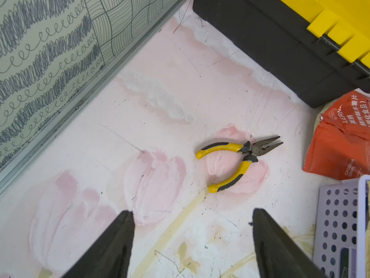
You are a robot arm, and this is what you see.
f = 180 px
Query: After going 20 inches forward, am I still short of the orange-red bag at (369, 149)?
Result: no
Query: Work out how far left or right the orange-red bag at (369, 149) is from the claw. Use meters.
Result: Roughly 0.330 meters right for the orange-red bag at (369, 149).
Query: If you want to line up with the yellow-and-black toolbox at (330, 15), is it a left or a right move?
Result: Right for the yellow-and-black toolbox at (330, 15).
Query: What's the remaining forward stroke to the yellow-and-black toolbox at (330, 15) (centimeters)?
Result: 20.7 centimeters in the pointing direction.
